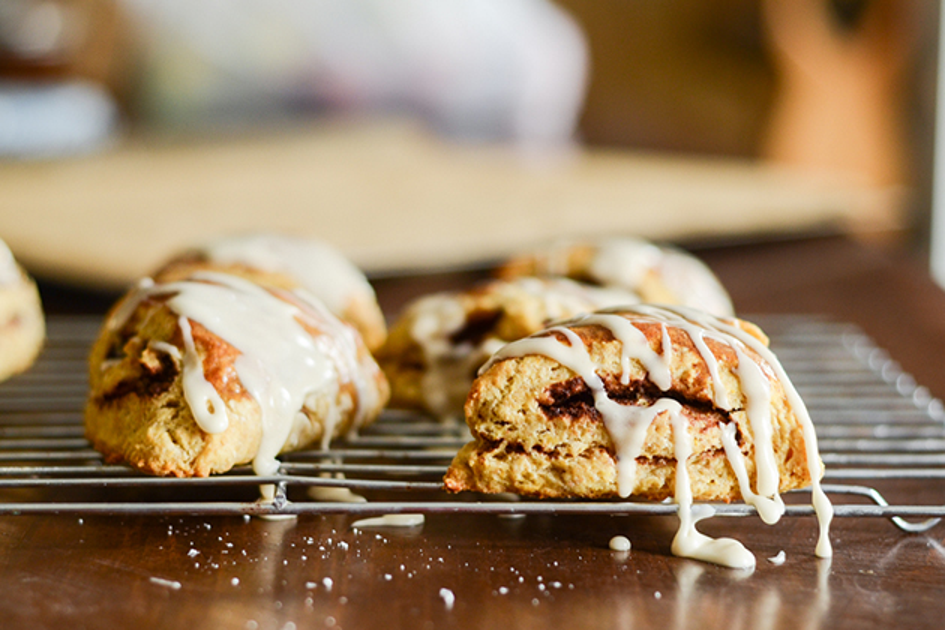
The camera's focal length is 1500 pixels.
In camera coordinates, the baked pastry seen at (639, 416) has a depth of 0.369 metres.
At its longest, the baked pastry seen at (639, 416) measures roughly 0.085 metres.
